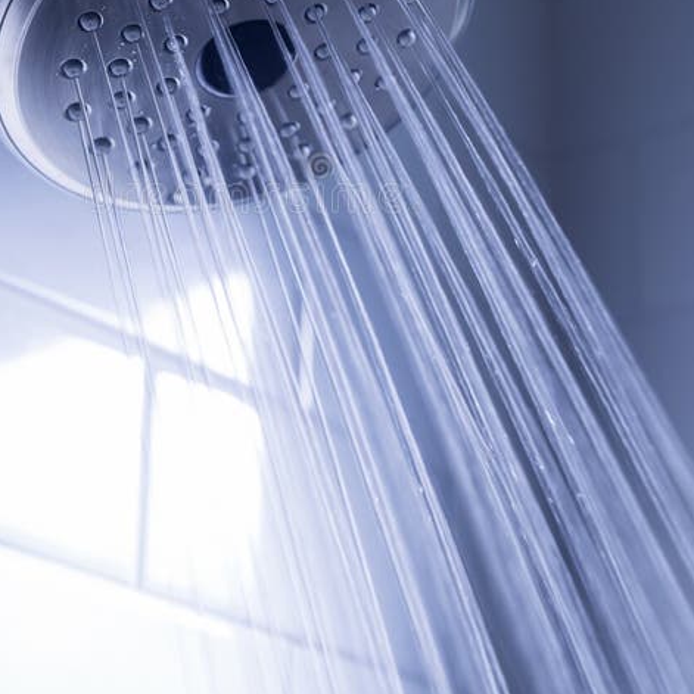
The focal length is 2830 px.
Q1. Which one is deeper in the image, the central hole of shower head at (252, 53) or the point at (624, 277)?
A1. the point at (624, 277)

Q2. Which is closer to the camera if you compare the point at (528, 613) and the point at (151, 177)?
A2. the point at (151, 177)

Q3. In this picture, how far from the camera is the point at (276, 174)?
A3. 32.8 inches

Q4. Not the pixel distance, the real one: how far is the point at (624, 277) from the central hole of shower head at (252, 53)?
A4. 16.1 inches

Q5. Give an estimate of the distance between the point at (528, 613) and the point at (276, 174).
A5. 11.3 inches

